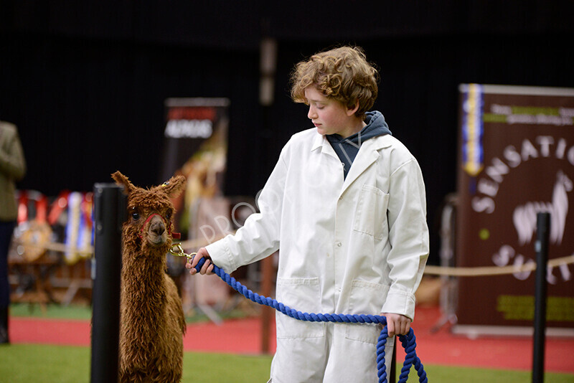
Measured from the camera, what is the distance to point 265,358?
31.9 ft

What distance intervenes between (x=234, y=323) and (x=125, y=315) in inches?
366

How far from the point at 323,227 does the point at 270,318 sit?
5.98 meters

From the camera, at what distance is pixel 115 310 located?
11.3 ft

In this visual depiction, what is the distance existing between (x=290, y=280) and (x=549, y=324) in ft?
28.1

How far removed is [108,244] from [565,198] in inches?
367

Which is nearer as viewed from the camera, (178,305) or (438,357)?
(178,305)

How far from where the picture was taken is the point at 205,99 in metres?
19.0

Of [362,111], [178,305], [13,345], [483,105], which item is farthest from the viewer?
[483,105]

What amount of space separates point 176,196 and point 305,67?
2.36 feet

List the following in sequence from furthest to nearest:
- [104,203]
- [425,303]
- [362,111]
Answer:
1. [425,303]
2. [362,111]
3. [104,203]

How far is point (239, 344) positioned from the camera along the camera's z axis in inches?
439

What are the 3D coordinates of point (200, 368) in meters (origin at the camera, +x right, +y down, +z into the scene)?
(-0.60, 1.23, 9.02)

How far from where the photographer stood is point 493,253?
12219 millimetres

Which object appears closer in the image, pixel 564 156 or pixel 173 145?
pixel 564 156

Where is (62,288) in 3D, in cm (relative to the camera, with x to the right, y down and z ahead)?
(-291, 126, 1683)

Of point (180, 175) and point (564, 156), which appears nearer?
point (180, 175)

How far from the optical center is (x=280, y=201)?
13.9 feet

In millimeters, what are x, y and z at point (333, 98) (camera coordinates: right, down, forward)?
(138, -278, 3891)

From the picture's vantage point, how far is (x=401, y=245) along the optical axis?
3879 mm

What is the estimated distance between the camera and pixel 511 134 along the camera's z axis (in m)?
12.3

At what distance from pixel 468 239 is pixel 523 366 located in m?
2.55

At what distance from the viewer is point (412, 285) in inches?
149
